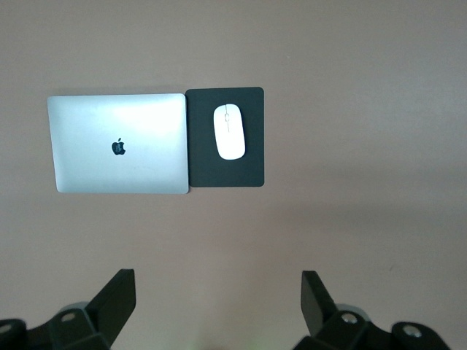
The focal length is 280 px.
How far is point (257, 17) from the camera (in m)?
0.558
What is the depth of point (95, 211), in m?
0.646
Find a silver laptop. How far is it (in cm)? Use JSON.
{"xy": [119, 144], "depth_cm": 60.9}
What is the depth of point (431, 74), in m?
0.556
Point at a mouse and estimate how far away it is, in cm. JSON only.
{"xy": [229, 134], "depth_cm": 57.7}
